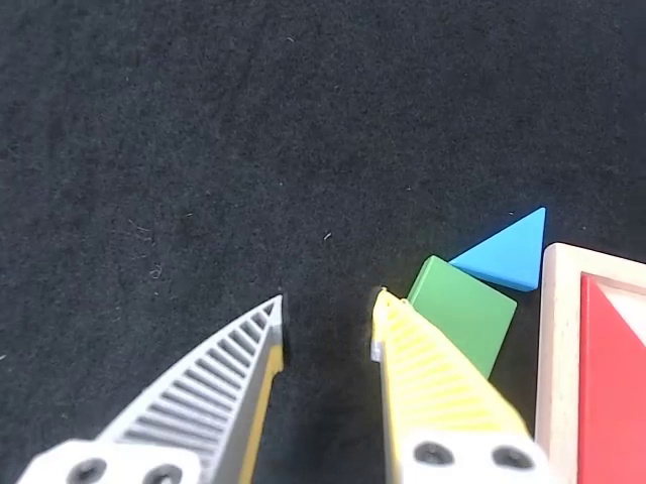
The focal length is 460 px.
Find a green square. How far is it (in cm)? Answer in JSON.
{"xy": [464, 316], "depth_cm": 15.9}
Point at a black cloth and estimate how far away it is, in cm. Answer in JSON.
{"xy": [202, 121], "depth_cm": 18.2}
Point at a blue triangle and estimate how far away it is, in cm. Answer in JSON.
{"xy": [508, 259], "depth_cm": 17.2}
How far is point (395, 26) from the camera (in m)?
0.209
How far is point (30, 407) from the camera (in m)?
0.143
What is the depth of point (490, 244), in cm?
17.4
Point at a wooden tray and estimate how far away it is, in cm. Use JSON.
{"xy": [558, 354], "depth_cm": 16.1}
